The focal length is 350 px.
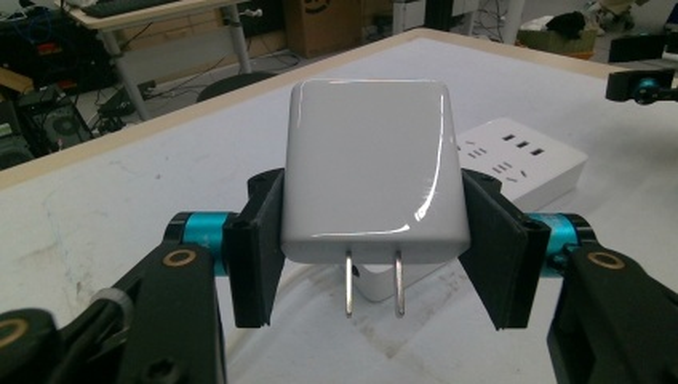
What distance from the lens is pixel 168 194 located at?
1.040ft

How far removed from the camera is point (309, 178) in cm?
9.9

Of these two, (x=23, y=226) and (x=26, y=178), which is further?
(x=26, y=178)

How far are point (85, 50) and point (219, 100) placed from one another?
2489 mm

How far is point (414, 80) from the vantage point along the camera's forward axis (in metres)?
0.122

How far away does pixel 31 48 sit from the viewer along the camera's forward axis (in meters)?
2.170

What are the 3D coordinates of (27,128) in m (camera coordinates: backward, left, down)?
(-1.287, 1.161, -0.230)

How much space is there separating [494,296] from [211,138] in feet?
1.205

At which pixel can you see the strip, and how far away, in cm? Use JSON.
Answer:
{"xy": [525, 157], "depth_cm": 27.7}

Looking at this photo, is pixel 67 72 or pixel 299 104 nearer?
pixel 299 104

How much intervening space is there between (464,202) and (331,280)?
15.2cm

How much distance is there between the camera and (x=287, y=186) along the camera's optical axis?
10.0 cm

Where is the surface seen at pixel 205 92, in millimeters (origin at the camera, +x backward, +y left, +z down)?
(-1114, 427, -317)

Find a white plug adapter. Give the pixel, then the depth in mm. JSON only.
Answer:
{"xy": [371, 172], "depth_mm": 99}

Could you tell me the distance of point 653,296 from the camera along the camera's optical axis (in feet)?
0.197

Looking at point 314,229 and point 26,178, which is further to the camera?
point 26,178

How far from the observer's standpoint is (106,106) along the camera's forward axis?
2.063m

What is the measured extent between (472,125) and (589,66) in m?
0.305

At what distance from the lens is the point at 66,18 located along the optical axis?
2.175 metres
